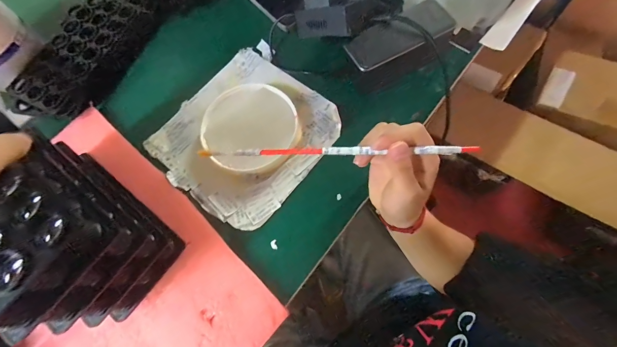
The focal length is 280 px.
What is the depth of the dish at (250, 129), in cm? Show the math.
Edge pixels: (200, 129), (301, 128)
Actual size across the line of sight: about 12.4 cm
Apparent size = sqrt((301 - 200)^2 + (129 - 128)^2) = 101 px
Distance from the camera = focal length * actual size / apparent size = 280 * 12.4 / 101 = 34.4 cm
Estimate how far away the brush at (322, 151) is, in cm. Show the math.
Edge pixels: (197, 152), (480, 149)
Actual size across the line of sight: about 25.3 cm
Apparent size = sqrt((480 - 197)^2 + (152 - 149)^2) = 283 px
Distance from the camera = focal length * actual size / apparent size = 280 * 25.3 / 283 = 25.0 cm
